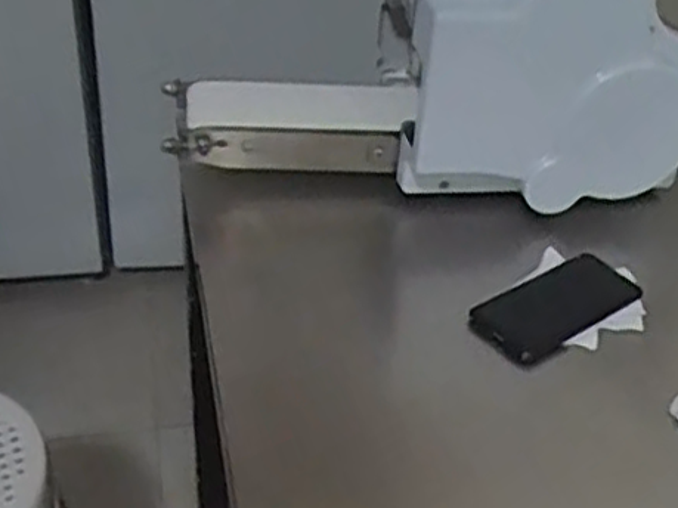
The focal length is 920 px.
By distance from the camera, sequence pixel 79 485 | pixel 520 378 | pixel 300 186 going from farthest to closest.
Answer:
pixel 79 485, pixel 300 186, pixel 520 378

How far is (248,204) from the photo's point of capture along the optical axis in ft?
3.241

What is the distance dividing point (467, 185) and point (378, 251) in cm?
13.1

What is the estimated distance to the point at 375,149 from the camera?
0.955 metres

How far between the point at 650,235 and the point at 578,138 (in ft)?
0.427

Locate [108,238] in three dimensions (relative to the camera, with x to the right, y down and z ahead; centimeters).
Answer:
(-46.0, -3.2, 187.7)

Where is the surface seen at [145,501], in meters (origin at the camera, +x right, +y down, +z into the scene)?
(-0.331, 0.425, 1.613)

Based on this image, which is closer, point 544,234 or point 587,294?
point 587,294

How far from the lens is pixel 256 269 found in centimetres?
104.7

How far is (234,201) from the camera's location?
3.243 ft

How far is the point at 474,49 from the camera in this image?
84.4 cm

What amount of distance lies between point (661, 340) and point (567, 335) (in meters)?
0.087

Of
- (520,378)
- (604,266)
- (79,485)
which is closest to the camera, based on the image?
(520,378)

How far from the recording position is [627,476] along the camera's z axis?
704 millimetres

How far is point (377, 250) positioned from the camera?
39.95 inches

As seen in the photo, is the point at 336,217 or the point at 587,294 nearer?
the point at 587,294

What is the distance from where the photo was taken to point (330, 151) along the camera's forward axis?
951 millimetres

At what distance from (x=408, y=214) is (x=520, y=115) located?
0.170m

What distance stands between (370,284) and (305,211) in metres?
0.121

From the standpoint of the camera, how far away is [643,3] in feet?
2.805

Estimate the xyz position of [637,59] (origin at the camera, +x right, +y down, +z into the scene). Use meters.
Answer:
(0.290, -0.189, 0.872)

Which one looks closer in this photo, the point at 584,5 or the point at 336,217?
the point at 584,5

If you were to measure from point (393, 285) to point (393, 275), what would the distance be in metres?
0.014
